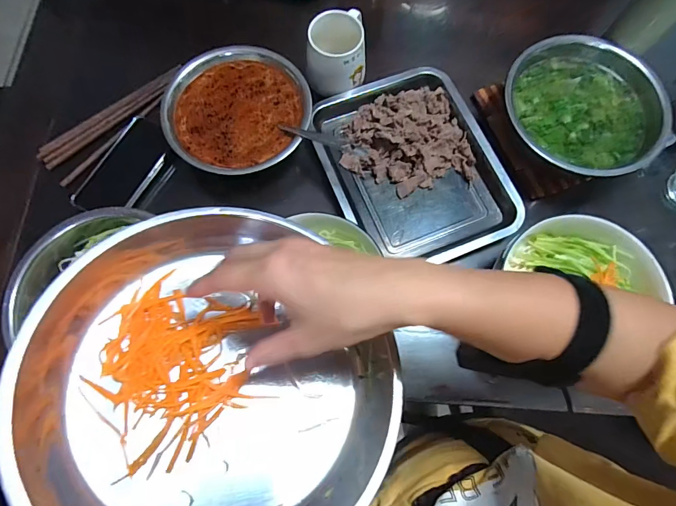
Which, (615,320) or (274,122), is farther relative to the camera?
(274,122)

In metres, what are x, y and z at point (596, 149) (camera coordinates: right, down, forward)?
(0.366, -0.147, 0.548)

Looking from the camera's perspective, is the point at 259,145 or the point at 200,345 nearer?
the point at 200,345

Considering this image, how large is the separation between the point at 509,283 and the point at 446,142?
0.392 m

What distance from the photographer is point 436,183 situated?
58.2 cm

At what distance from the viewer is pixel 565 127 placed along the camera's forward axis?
55.9 cm

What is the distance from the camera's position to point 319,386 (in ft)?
1.129

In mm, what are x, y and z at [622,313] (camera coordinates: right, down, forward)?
(183, 39, 246)

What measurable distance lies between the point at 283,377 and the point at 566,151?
1.638 feet

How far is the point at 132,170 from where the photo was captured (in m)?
0.587

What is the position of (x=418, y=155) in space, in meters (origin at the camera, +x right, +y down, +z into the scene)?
(0.116, -0.139, 0.557)

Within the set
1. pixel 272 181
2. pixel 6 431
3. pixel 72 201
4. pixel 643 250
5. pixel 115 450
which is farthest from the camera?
pixel 272 181

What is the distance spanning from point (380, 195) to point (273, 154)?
166 millimetres

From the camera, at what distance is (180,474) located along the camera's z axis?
0.287 metres

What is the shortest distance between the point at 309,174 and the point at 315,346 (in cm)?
46.5

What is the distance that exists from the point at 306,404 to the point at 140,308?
16.5cm

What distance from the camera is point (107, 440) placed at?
11.15 inches

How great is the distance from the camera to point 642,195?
0.656 m

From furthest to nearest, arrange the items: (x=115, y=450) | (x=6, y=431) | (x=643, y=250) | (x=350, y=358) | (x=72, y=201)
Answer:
1. (x=72, y=201)
2. (x=643, y=250)
3. (x=350, y=358)
4. (x=115, y=450)
5. (x=6, y=431)

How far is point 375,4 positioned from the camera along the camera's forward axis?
179.7 cm

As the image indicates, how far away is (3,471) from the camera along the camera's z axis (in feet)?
0.731

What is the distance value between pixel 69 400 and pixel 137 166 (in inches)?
16.16

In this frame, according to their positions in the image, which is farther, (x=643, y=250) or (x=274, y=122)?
(x=274, y=122)
